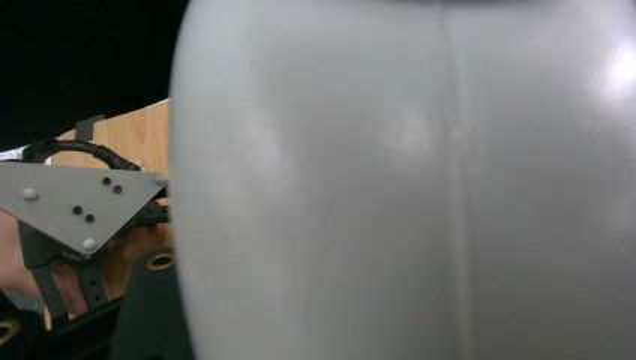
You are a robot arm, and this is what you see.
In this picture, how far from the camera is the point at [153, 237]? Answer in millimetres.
301
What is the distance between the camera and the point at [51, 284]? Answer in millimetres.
196
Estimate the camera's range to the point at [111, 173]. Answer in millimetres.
184
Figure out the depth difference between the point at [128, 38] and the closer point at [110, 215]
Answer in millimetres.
765
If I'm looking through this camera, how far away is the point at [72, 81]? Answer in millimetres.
968
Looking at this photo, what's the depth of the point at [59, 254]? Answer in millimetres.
198
